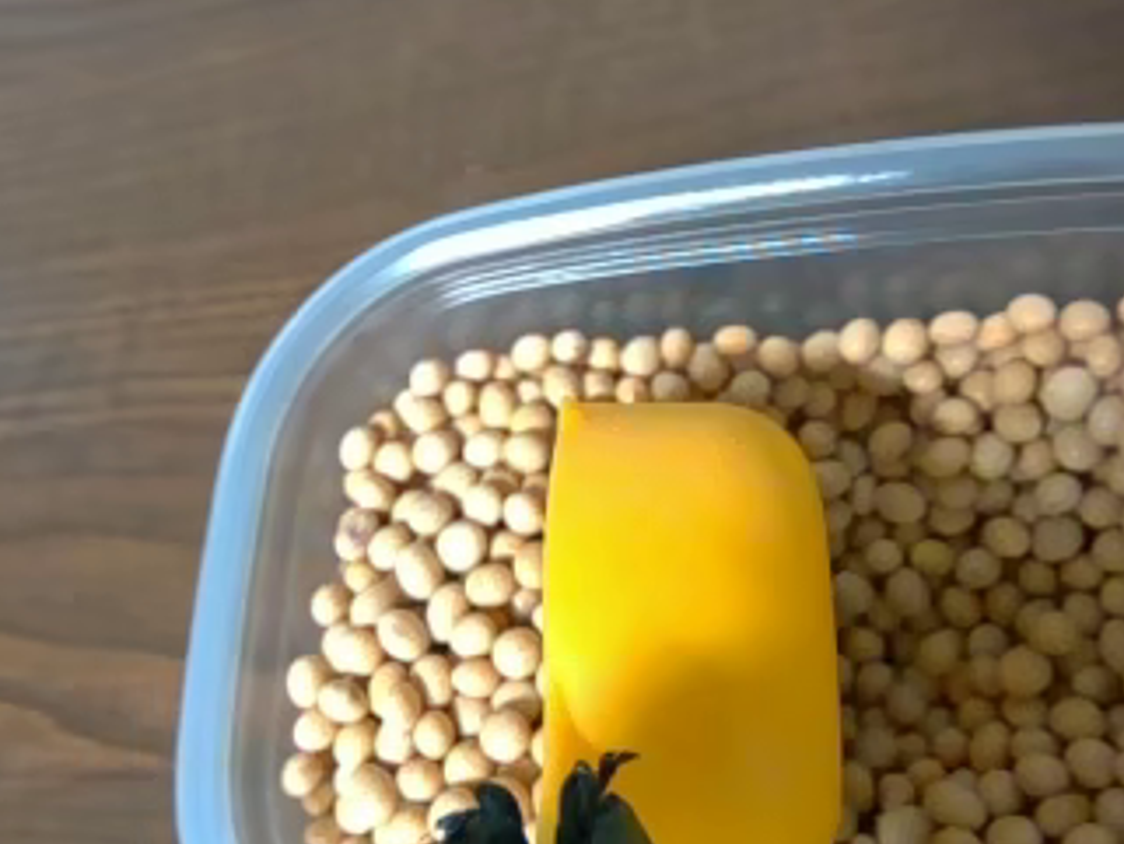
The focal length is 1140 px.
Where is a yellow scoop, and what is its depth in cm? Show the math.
Position in the image: (688, 576)
Edges: (547, 656), (835, 656)
Span in the image = 835 - 547 = 288 px
Real span ≈ 3.4 cm
Distance = focal length × real span / span in the image = 1140 × 3.4 / 288 = 13.5 cm
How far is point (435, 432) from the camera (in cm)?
17.4
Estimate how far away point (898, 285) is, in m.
0.159
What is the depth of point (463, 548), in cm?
16.6
